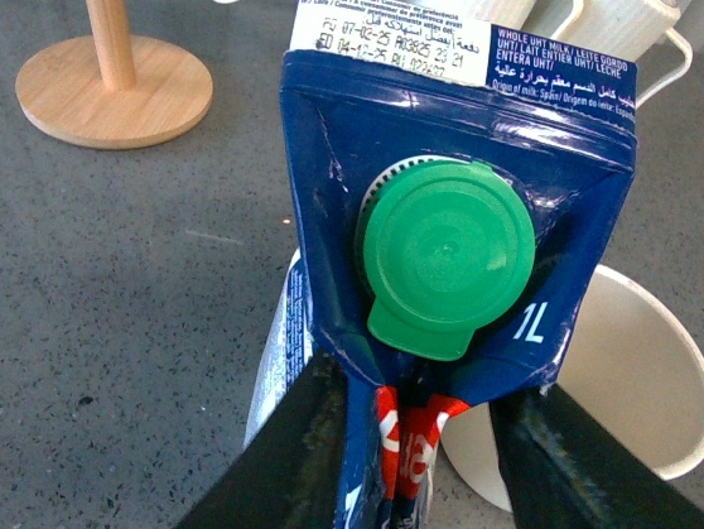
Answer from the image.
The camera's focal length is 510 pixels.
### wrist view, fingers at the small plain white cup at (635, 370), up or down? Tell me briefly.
Should be down.

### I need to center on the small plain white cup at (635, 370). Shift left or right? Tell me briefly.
Right, I think.

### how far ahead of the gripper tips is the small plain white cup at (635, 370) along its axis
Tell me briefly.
I'd say 8.9 centimetres.

